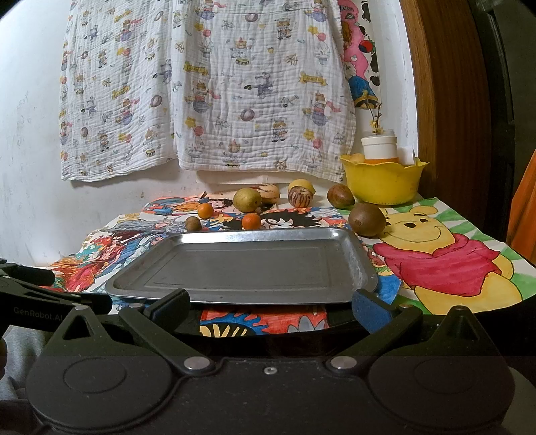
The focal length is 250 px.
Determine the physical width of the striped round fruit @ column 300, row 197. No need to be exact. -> 52mm
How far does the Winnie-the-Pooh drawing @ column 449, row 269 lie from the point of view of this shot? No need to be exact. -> 263mm
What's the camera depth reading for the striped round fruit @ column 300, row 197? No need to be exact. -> 530mm
